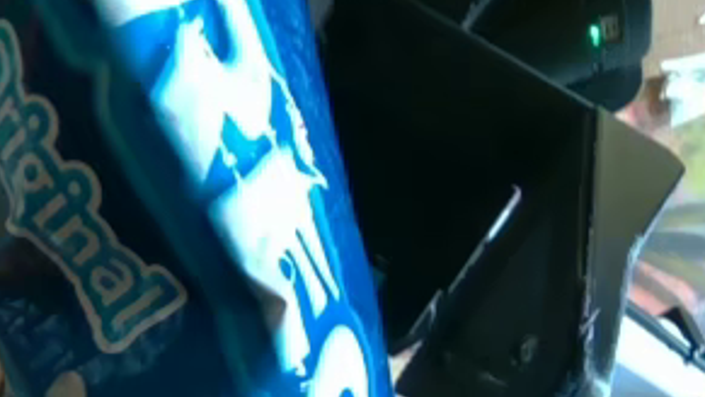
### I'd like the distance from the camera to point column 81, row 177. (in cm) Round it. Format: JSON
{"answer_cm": 7}

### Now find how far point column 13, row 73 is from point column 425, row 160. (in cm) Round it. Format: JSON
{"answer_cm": 10}

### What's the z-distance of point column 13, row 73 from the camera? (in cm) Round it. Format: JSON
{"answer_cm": 7}

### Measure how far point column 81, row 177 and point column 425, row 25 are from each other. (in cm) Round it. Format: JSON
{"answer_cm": 10}

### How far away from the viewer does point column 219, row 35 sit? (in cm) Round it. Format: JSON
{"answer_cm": 7}

